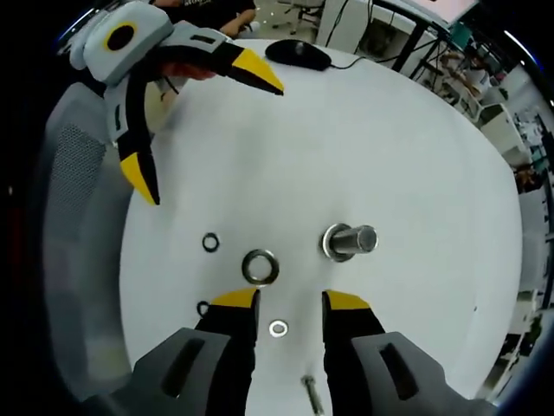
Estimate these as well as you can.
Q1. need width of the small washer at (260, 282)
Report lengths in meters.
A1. 0.035 m

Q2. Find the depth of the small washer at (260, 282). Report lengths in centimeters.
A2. 16.2 cm

